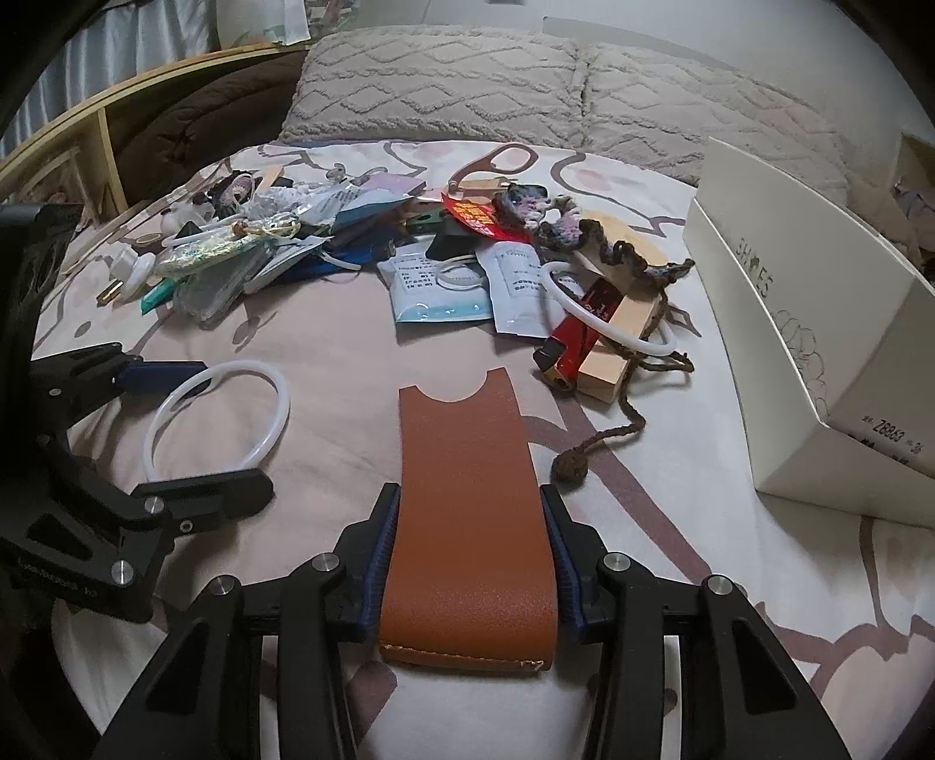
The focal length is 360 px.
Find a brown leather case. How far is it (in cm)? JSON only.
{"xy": [468, 597], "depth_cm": 7.8}
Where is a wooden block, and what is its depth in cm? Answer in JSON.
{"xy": [602, 373], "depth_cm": 14.2}
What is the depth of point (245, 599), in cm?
6.3
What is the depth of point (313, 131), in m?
0.553
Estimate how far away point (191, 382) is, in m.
0.144
